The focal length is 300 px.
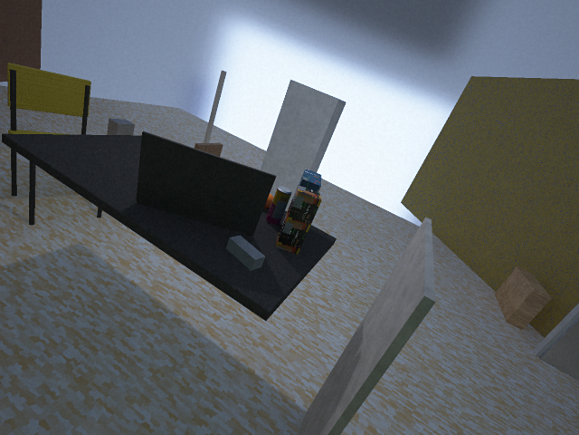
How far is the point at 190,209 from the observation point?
0.873 m

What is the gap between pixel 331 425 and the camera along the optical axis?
2.231 ft

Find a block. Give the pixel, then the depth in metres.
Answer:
[245,252], 0.777 metres

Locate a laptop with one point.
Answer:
(201,185)

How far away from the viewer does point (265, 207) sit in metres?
1.134

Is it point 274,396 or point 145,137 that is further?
point 274,396

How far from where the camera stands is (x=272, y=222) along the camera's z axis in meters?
1.045

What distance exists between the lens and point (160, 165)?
789 mm

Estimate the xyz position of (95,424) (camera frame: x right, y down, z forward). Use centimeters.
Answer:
(-70.9, 75.5, 108.7)

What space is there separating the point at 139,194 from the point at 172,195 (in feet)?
0.301

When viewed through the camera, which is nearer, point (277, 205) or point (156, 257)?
point (277, 205)

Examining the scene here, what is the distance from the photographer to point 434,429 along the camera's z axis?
159.4 centimetres

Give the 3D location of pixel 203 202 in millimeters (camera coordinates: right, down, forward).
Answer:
(-249, -43, 858)

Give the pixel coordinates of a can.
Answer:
[279, 206]

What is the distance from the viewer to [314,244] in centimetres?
104.0

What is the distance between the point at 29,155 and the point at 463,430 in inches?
92.59

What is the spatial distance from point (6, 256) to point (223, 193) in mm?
1539

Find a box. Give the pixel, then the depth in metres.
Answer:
[298, 219], 0.885 metres

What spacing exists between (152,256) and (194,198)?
4.435 ft

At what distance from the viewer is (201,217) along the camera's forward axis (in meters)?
0.891

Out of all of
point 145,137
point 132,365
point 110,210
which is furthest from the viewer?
point 132,365
